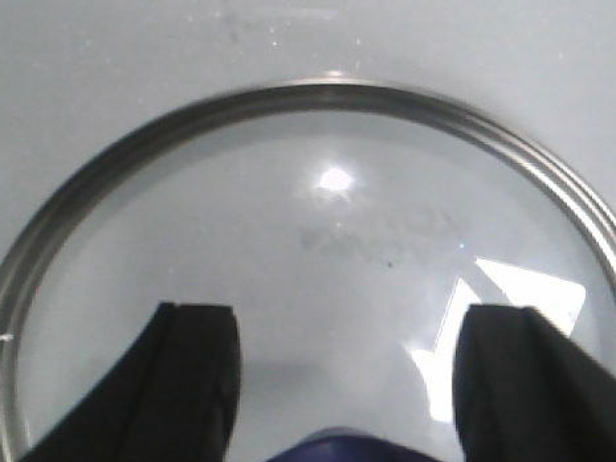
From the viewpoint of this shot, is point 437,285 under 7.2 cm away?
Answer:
no
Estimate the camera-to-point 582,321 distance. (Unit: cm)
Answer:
17.0 cm, roughly.
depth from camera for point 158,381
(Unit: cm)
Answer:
It's 8.9 cm away.
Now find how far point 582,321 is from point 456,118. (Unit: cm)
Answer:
About 6.5 cm, straight-line.
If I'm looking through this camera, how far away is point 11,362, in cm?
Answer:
About 17.1 cm.
